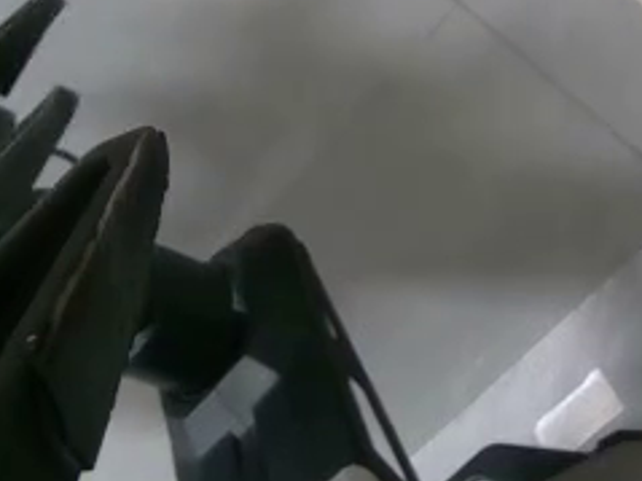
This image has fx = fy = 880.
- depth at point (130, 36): 0.605 metres
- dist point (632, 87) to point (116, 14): 0.407 metres
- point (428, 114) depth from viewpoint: 0.690 metres
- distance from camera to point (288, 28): 0.616 metres
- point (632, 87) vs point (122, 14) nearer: point (122, 14)
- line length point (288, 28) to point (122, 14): 0.110 metres
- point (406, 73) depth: 0.660 metres
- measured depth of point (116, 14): 0.594 metres
